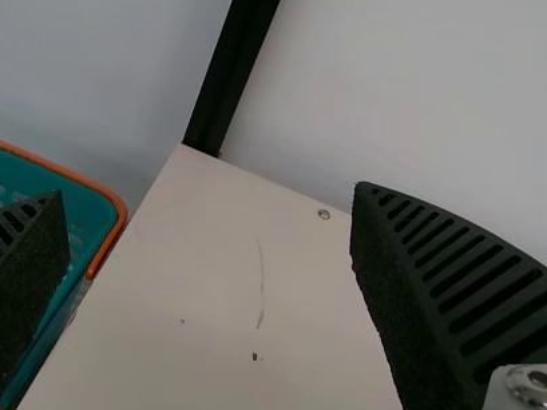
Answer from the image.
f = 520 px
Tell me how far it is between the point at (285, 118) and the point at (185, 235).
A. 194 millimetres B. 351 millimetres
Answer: A
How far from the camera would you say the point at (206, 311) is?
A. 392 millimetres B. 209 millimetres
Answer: A
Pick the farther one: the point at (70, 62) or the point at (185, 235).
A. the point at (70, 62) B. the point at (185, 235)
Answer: A
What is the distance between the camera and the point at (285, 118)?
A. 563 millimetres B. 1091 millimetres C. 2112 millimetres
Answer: A
